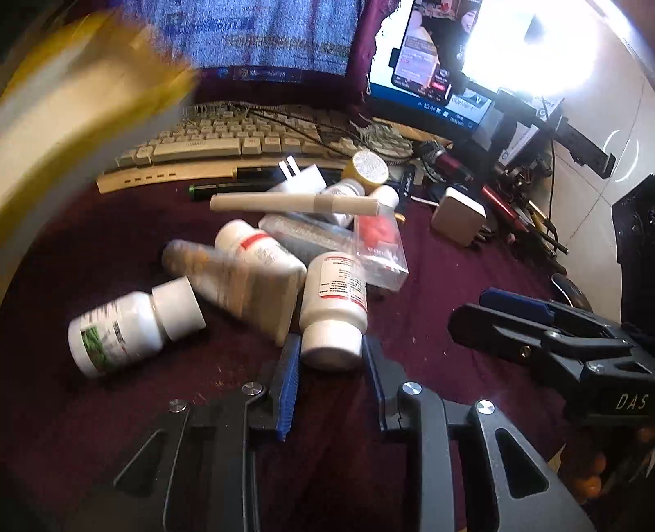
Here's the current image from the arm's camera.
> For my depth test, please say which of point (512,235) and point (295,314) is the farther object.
Point (512,235).
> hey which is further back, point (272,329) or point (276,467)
Point (272,329).
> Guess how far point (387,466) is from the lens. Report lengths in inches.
4.0 inches.
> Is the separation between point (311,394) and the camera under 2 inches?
No.
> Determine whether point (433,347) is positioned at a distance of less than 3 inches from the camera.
No.
